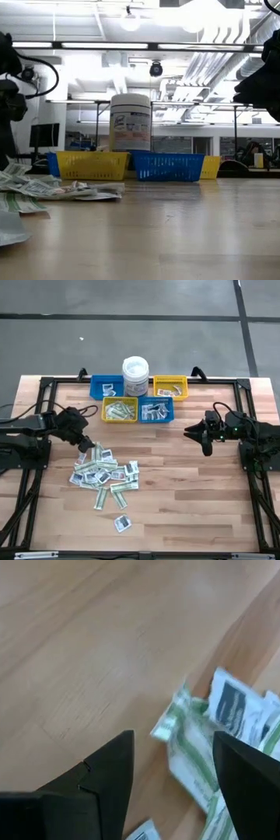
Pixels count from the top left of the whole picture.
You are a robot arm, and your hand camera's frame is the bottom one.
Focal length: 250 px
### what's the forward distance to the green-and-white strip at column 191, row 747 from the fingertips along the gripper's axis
3.1cm

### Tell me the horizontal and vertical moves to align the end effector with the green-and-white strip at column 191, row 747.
right by 1.2cm and down by 1.9cm

